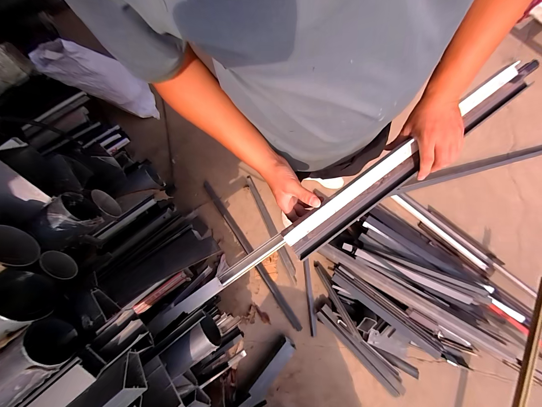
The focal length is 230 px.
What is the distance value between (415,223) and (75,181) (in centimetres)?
160.4

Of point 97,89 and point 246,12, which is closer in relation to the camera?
point 246,12

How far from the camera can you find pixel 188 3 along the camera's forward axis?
0.180m

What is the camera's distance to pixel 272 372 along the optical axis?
1190 millimetres

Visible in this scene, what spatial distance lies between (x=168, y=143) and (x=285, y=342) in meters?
1.452

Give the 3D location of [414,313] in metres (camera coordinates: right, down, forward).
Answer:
(0.713, 0.545, 1.132)

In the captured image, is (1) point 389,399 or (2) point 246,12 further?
(1) point 389,399

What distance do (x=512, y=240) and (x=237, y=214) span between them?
1712mm

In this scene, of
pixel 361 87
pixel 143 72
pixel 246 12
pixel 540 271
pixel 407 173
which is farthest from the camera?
pixel 540 271

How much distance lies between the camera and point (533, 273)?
1.317 m

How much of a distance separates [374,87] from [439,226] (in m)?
1.484

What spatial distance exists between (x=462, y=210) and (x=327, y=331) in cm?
111.5

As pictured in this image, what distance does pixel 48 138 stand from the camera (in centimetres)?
114.0

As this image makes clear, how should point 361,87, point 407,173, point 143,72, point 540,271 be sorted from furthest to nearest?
1. point 540,271
2. point 407,173
3. point 143,72
4. point 361,87

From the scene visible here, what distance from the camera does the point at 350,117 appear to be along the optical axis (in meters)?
0.306

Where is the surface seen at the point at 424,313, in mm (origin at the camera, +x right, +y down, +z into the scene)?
(745, 533, 1110)

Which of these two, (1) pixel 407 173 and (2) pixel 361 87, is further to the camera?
(1) pixel 407 173

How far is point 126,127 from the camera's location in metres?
1.567

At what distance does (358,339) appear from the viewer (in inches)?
45.62

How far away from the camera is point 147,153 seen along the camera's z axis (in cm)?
152.9

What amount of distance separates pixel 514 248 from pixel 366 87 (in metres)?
1.830

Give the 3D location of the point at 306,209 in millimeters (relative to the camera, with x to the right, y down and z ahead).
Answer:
(79, 14, 501)

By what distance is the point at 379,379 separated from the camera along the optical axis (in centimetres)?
123.6
